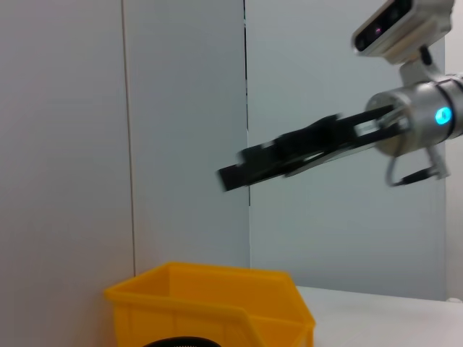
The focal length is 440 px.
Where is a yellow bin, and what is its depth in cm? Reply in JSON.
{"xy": [206, 293], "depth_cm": 61.1}
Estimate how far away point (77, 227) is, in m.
0.512
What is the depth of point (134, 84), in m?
0.604
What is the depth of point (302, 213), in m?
0.933
